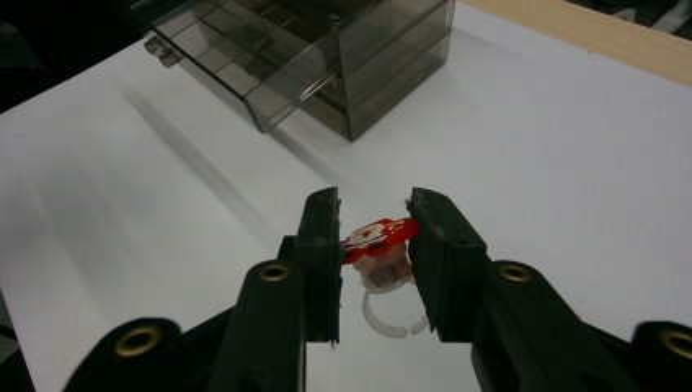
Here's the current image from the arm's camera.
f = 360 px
Question: What's the camera depth reading for the point at column 439, row 373 in centimeters?
Answer: 20.1

Question: From the camera's viewpoint, is the point at column 199, row 319 closer in than the point at column 102, row 105?
Answer: yes

Question: How far away does the point at column 51, row 93 sit from the point where this was shot in centimeters?
Answer: 39.0

Question: Based on this photo, what's the distance between the point at column 439, row 373 and the point at column 126, row 113 in centimeters?
Answer: 36.7

Question: Is it the point at column 291, row 268 or the point at column 126, row 113 that's farther from the camera?
Answer: point at column 126, row 113

Question: What's the depth of the point at column 191, row 337 in this frame in centimeters?
Answer: 6.5

